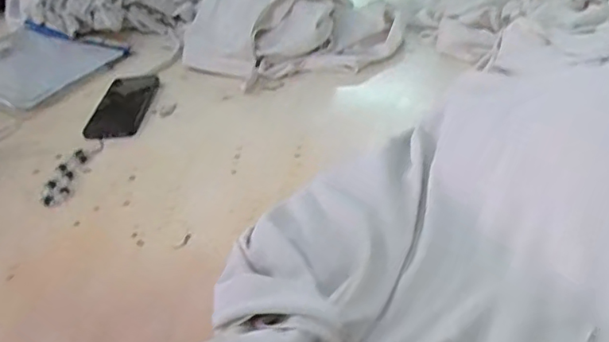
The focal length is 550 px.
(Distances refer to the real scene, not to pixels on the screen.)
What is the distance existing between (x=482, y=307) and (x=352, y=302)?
0.368 feet

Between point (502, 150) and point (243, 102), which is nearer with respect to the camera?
point (502, 150)

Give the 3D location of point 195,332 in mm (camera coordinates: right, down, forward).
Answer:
(-98, 144, 504)

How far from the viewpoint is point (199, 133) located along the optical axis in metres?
0.758

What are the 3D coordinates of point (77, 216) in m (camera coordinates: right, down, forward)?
(-0.265, 0.053, 0.645)

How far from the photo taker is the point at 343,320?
479mm

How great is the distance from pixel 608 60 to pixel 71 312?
631 mm

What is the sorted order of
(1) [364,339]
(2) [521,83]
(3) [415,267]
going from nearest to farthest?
1. (1) [364,339]
2. (3) [415,267]
3. (2) [521,83]

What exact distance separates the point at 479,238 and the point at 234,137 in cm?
34.7

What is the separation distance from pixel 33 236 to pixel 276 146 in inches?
11.89

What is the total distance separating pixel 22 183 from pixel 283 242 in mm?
378

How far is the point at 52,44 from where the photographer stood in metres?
1.007

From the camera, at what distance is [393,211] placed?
1.924ft

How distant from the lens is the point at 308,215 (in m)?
0.584

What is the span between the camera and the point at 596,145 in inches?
21.08

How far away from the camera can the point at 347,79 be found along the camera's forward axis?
84.8 centimetres

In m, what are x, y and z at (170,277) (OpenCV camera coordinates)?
(-0.133, 0.105, 0.554)

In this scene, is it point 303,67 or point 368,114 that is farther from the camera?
point 303,67

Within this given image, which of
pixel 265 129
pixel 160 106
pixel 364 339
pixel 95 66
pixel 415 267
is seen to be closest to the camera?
pixel 364 339

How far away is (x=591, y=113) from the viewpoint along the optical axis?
565 mm

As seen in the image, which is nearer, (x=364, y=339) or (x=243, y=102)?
(x=364, y=339)

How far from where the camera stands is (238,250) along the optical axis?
55.7 cm

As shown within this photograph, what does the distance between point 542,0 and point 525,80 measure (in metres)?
0.276
